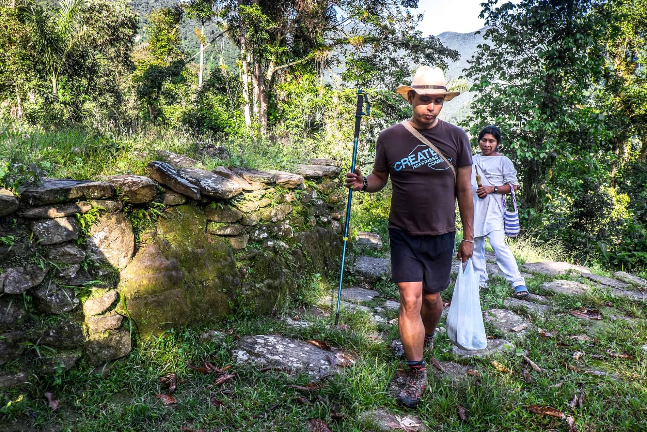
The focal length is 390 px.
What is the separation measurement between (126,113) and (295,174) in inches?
441

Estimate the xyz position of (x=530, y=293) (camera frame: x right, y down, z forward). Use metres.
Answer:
(2.80, 1.05, 5.32)

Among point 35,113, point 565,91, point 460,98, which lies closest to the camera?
point 35,113

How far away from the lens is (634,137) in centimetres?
1627

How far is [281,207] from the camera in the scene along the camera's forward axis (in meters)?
4.52

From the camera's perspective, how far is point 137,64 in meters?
24.2

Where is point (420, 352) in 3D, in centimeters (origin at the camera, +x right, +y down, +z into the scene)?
(70, 99, 284)

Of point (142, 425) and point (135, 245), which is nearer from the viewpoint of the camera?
point (142, 425)

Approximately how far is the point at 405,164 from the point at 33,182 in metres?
2.56

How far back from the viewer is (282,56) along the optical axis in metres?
17.9

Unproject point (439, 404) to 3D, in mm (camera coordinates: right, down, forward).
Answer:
(778, 1261, 2625)

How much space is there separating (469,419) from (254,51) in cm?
1697

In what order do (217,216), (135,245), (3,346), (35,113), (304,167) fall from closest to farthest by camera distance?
(3,346) < (135,245) < (217,216) < (304,167) < (35,113)

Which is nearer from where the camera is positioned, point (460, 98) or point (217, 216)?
point (217, 216)

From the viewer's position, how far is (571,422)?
2490 mm

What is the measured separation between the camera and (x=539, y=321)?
4.11 metres

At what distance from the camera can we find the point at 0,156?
107 inches

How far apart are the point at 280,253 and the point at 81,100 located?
9.79 metres

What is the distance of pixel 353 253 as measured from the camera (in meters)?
6.74

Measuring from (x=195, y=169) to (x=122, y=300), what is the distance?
61.1 inches

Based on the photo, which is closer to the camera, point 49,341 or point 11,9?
point 49,341

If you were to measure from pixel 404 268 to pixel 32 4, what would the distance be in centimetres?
1359

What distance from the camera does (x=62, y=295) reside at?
8.15ft
